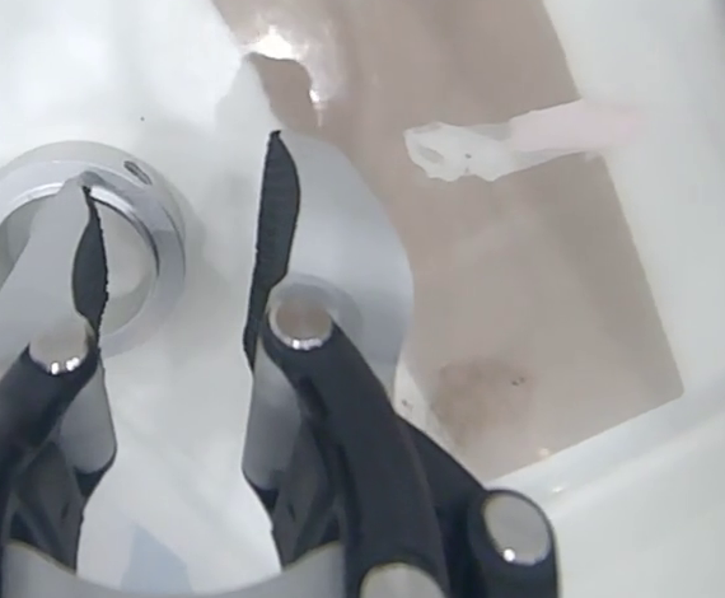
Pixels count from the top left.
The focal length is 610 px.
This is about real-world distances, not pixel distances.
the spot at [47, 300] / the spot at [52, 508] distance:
3.1 cm
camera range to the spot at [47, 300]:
8.8 cm
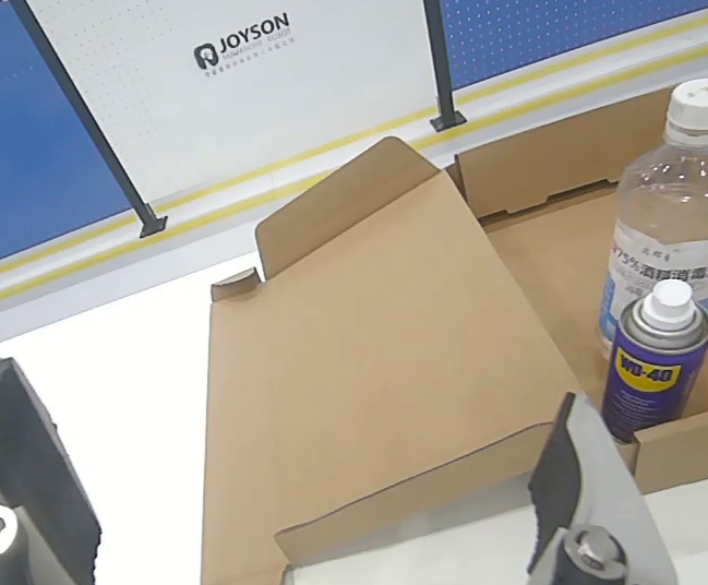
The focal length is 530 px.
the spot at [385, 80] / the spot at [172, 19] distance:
91.1 cm
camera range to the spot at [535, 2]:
234.1 cm
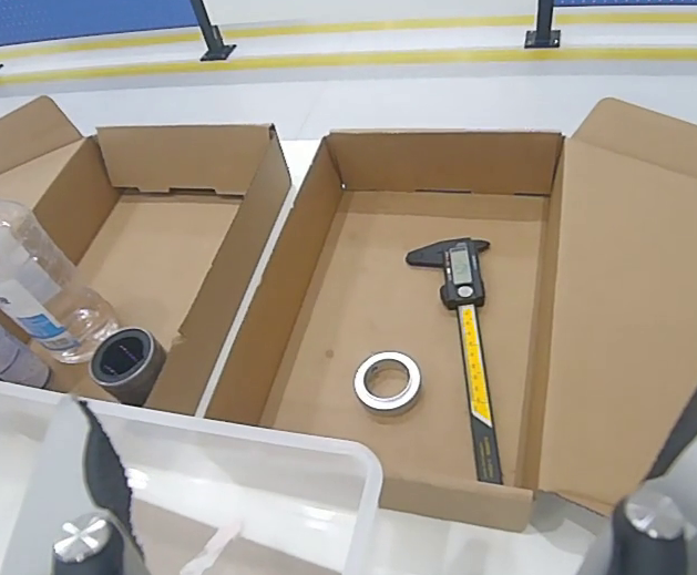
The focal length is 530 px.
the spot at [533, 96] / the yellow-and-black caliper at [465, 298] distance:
182.7 cm
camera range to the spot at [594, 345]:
32.5 cm
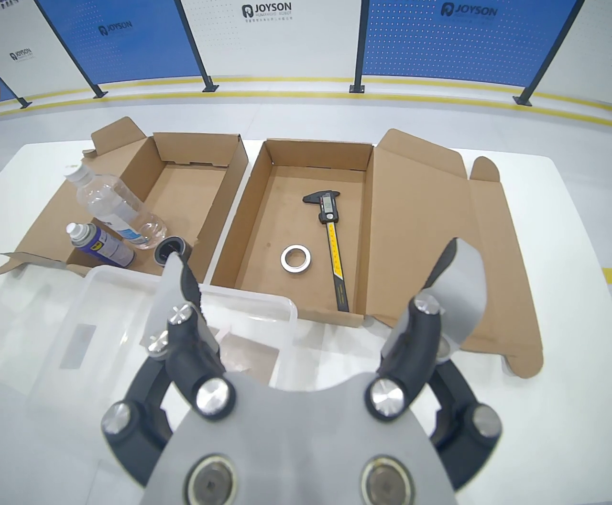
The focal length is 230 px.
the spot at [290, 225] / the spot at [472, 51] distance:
238.1 cm
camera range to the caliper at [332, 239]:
39.3 cm
